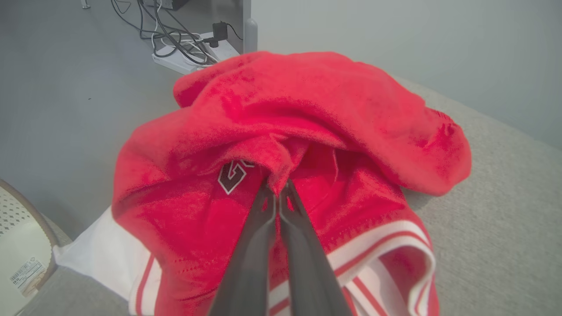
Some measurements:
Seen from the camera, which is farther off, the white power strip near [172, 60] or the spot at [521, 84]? the white power strip near [172, 60]
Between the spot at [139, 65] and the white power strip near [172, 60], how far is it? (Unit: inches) roughly 5.7 in
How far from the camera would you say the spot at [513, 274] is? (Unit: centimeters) roughly 14.1 cm
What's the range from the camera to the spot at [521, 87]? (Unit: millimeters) roughly 415 mm
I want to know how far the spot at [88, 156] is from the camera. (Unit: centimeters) roughly 63.8 cm
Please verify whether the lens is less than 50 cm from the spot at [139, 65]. no
